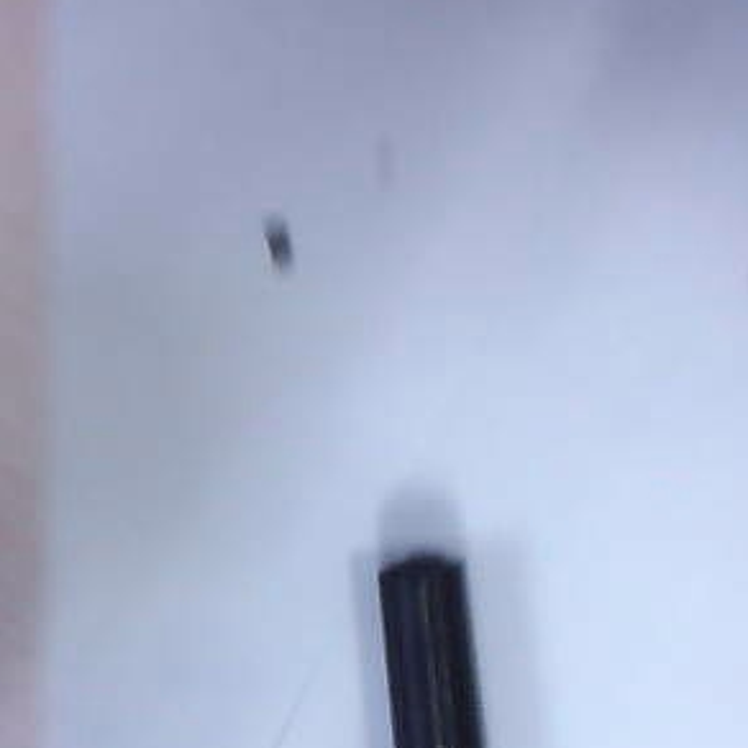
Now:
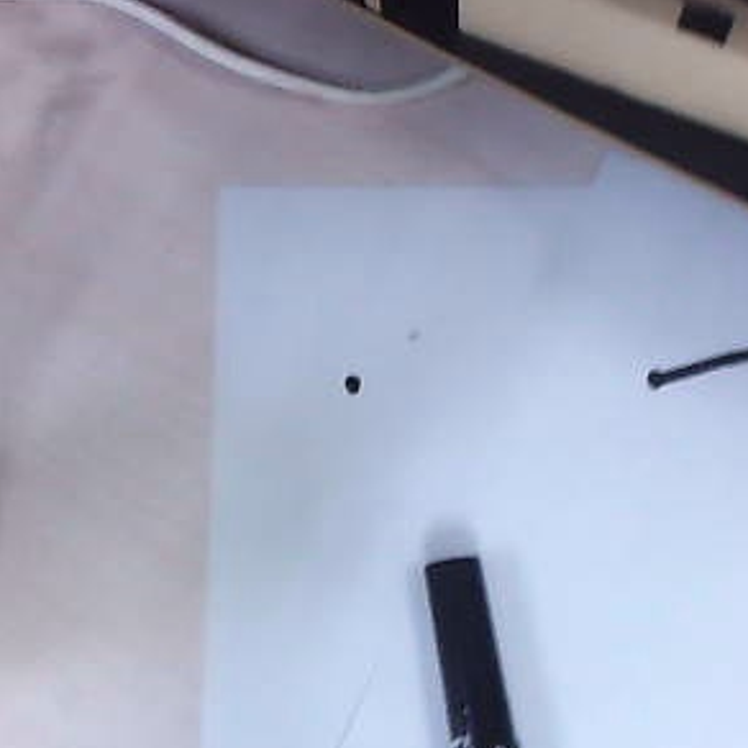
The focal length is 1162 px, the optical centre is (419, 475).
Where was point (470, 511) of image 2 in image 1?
[456, 472]
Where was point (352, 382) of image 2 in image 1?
[277, 244]
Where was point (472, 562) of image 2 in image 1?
[452, 569]
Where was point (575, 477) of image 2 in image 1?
[627, 422]
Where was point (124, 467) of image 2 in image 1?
out of view
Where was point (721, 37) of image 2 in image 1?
out of view
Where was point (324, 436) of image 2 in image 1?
[226, 336]
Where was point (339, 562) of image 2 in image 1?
[247, 541]
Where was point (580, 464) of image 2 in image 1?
[638, 401]
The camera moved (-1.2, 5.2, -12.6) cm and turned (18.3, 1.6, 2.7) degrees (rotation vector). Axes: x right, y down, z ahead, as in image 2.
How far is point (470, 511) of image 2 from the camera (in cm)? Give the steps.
In image 1: (456, 472)
Lens distortion: small
With the camera's turn undone = (456, 472) rotated by (-18.3, -1.6, -2.7) degrees = (433, 855)
Disparity in y = 855 - 511 = 344 px
Pixels from centre = 855 - 475 = 380 px
Depth = (focal length * move down - pixels from centre * move ahead) / disparity = (1162 * 5.2 - 380 * (-12.6)) / 344 = (6042.4 - (-4788)) / 344 = 10830.4 / 344 = 31.5 cm
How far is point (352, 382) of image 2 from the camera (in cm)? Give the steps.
In image 1: (277, 244)
Lens distortion: small
With the camera's turn undone = (277, 244) rotated by (-18.3, -1.6, -2.7) degrees = (244, 626)
Disparity in y = 626 - 382 = 244 px
Pixels from centre = 626 - 475 = 151 px
Depth = (focal length * move down - pixels from centre * move ahead) / disparity = (1162 * 5.2 - 151 * (-12.6)) / 244 = (6042.4 - (-1902.6)) / 244 = 7945 / 244 = 32.6 cm
